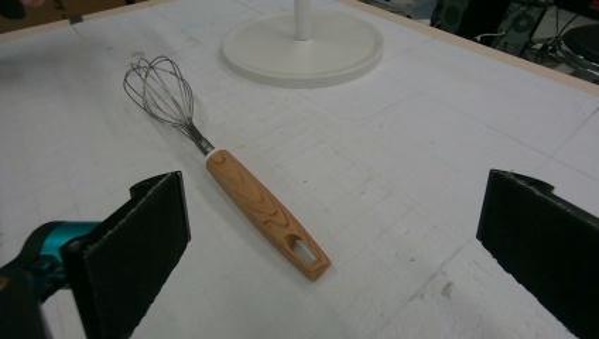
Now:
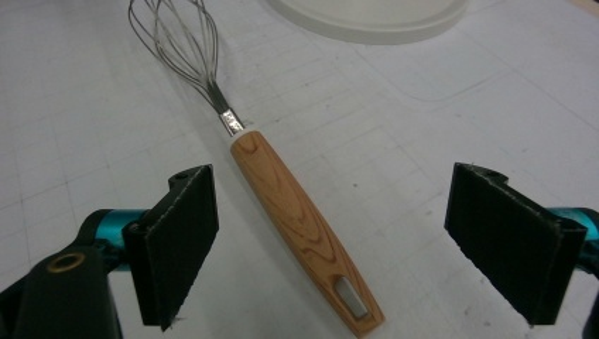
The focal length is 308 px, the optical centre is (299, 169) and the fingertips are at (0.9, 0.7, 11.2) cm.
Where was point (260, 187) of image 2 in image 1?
[229, 184]
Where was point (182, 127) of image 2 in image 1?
[168, 159]
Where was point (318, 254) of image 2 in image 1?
[275, 223]
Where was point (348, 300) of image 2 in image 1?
[302, 255]
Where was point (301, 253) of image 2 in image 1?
[263, 225]
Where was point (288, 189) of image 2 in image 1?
[250, 183]
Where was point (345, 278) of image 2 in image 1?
[298, 241]
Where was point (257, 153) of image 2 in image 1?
[225, 163]
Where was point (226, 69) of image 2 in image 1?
[201, 117]
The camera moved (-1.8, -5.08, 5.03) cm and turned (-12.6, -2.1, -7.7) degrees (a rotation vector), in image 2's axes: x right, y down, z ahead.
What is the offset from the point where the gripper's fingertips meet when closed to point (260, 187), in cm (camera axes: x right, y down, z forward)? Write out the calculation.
Same point in image 1: (229, 184)
Lens distortion: small
Corrected for the turn = (229, 184) rotated by (12.6, 2.1, 7.7) degrees = (243, 107)
Parallax in y = 107 - 187 = -80 px
Pixels from centre = 107 - 169 = -62 px
Depth = (focal length * move down - pixels from centre * move ahead) / parallax = (308 * (-5.08) - (-62) * 5.03) / (-80) = (-1564.64 - (-311.86)) / (-80) = -1252.78 / (-80) = 15.7 cm
Right of the camera = (x - centre x) * depth / focal length = (260 - 299) * 15.7 / 308 = -2.0 cm
Down from the camera = (y - centre y) * depth / focal length = (187 - 169) * 15.7 / 308 = 0.9 cm
Offset = (right, down, depth) - fingertips = (-2.0, 0.9, 15.7) - (0.9, 0.7, 11.2) = (-2.9, 0.2, 4.5) cm
Is that point where the fingertips would close? no
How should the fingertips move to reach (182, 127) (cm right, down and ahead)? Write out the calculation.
Same point in image 1: (168, 159)
Lens distortion: small
Corrected for the turn = (168, 159) rotated by (12.6, 2.1, 7.7) degrees = (184, 73)
Parallax in y = 73 - 127 = -54 px
Pixels from centre = 73 - 169 = -96 px
Depth = (focal length * move down - pixels from centre * move ahead) / parallax = (308 * (-5.08) - (-96) * 5.03) / (-54) = (-1564.64 - (-482.88)) / (-54) = -1081.76 / (-54) = 20.0 cm
Right of the camera = (x - centre x) * depth / focal length = (182 - 299) * 20.0 / 308 = -7.6 cm
Down from the camera = (y - centre y) * depth / focal length = (127 - 169) * 20.0 / 308 = -2.7 cm
Offset = (right, down, depth) - fingertips = (-7.6, -2.7, 20.0) - (0.9, 0.7, 11.2) = (-8.5, -3.4, 8.8) cm
Is that point where the fingertips would close? no
